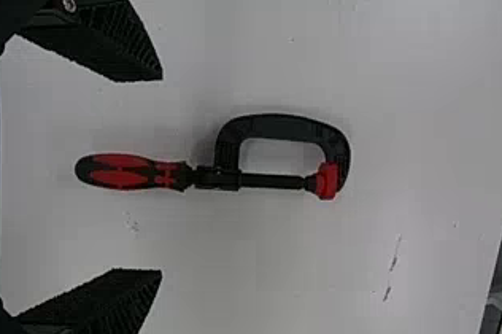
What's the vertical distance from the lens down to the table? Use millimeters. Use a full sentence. The lens's height over the table is 277 millimeters.
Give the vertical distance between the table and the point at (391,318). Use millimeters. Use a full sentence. Measured up from the table, the point at (391,318) is at 0 millimeters.
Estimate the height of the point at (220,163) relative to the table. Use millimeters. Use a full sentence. Relative to the table, the height of the point at (220,163) is 21 millimeters.
